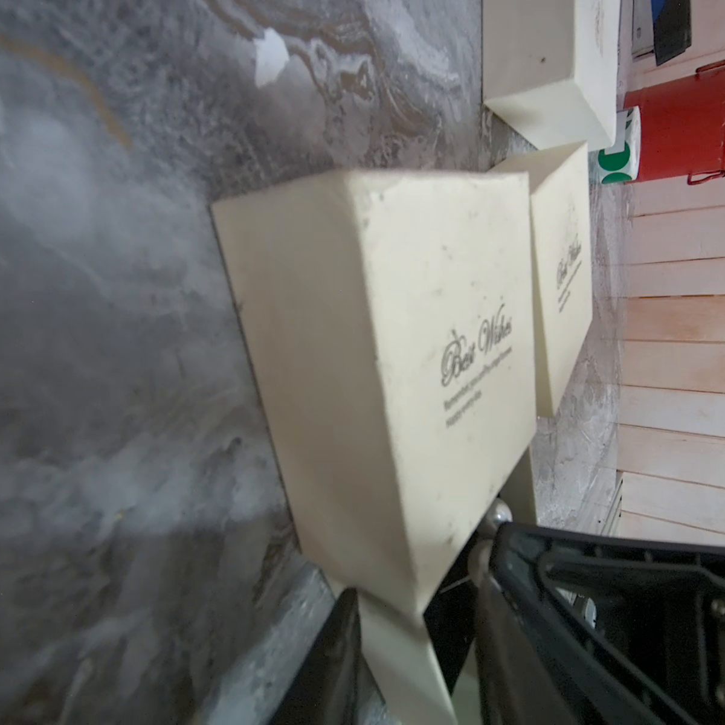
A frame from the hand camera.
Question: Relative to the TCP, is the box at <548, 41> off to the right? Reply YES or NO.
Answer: YES.

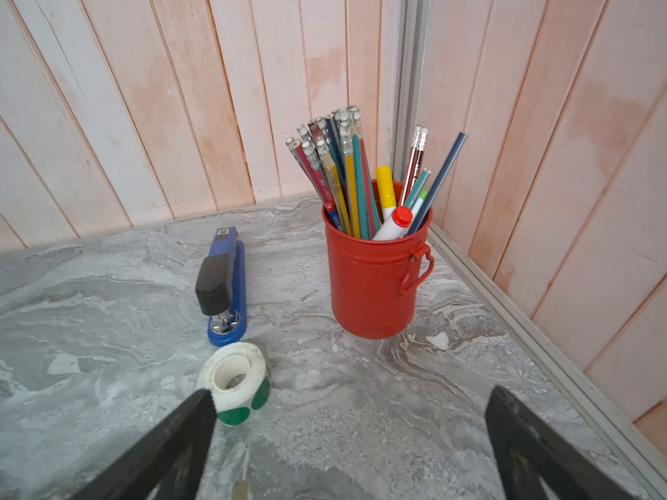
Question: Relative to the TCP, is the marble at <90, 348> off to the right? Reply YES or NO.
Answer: NO.

